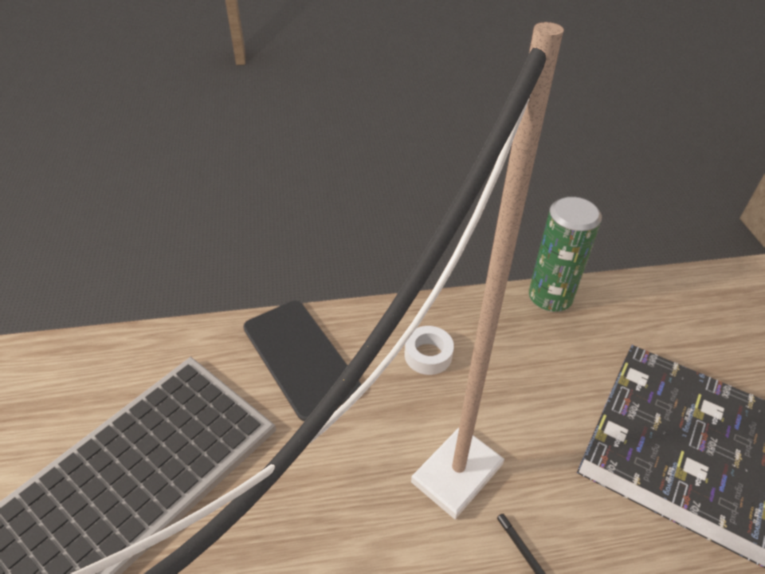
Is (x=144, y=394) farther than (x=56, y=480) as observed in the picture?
Yes

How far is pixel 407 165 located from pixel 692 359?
1493 millimetres

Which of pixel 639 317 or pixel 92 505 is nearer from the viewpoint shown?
pixel 92 505

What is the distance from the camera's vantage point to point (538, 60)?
28.1 centimetres

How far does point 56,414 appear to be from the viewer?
2.050 ft

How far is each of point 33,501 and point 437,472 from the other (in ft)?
1.181

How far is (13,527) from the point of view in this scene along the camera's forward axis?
20.82 inches

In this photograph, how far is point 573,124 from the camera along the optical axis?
225.4 cm

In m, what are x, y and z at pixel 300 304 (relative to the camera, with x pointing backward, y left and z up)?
(-0.720, 0.095, -0.021)

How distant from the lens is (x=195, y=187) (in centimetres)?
197.5

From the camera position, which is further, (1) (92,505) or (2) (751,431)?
(2) (751,431)

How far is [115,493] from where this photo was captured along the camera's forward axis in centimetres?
55.4

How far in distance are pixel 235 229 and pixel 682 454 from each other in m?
1.491

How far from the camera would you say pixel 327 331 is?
70.4cm

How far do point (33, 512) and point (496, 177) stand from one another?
494 mm

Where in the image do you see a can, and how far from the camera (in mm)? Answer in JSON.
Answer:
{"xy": [563, 253], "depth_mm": 656}

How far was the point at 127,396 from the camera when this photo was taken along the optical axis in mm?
641

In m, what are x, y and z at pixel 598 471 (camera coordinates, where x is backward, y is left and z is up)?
(-0.569, -0.199, -0.169)
